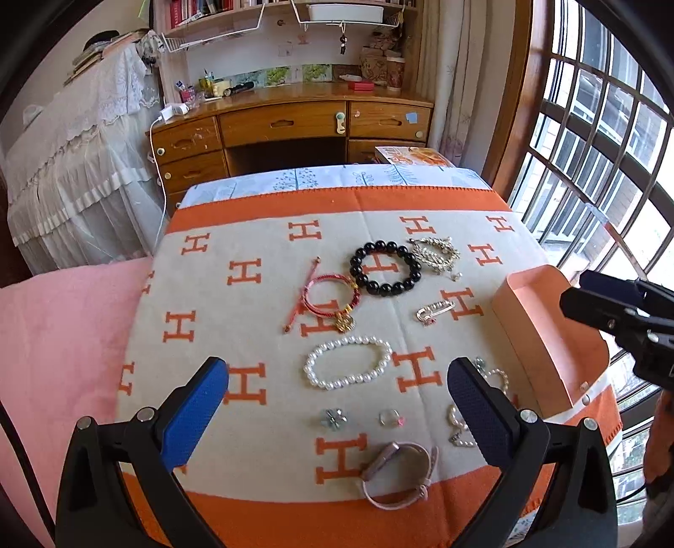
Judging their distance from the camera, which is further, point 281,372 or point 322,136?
point 322,136

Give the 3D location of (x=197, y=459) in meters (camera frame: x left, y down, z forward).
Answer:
(0.133, 0.166, 0.182)

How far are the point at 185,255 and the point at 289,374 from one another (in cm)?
24.9

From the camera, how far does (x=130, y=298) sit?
1.482 feet

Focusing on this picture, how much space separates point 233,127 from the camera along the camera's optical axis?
808 mm

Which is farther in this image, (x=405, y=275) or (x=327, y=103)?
(x=327, y=103)

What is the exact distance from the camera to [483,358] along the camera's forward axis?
0.246 m

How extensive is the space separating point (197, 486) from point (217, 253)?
30.1 centimetres

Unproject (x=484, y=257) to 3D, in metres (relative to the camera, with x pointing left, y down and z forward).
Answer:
(-0.223, -0.043, 0.341)

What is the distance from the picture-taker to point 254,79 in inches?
40.18

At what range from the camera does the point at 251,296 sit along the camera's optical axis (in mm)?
300

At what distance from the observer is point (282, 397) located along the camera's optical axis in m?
0.228

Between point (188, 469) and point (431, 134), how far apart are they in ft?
3.913

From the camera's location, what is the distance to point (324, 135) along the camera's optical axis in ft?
2.895

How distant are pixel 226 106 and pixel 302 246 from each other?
0.855m

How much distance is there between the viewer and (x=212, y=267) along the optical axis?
32.9 cm

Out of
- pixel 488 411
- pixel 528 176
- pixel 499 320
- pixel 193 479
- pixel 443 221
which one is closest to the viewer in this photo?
pixel 488 411

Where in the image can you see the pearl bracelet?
[347,366]
